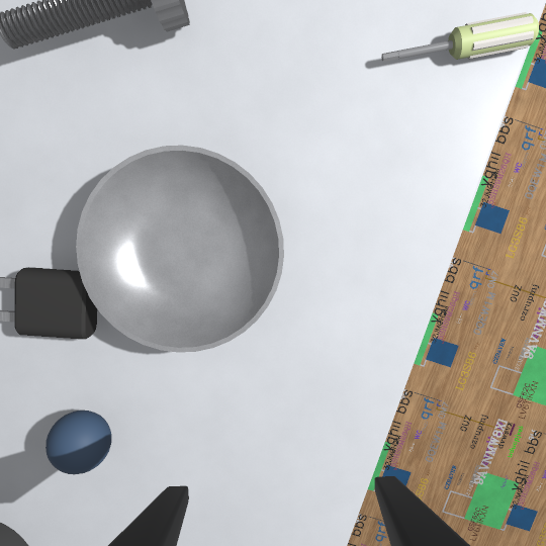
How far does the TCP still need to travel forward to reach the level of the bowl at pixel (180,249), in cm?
In the gripper's forward direction, the gap from the tips to the bowl at pixel (180,249) measures 17.4 centimetres.
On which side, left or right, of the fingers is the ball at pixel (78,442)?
In the photo, the ball at pixel (78,442) is found to the left of the gripper.
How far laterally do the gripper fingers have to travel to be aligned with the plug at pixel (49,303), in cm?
The lateral shift required before the jaws line up with the plug at pixel (49,303) is 14.6 centimetres to the left.
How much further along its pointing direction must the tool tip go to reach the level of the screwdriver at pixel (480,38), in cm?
Along where the gripper points, the separation between its tips and the screwdriver at pixel (480,38) is 15.9 centimetres.
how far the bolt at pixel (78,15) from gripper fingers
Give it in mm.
Measured from the fingertips, the bolt at pixel (78,15) is 275 millimetres away.
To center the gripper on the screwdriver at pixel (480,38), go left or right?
From the hand's current position, the screwdriver at pixel (480,38) is to the right.
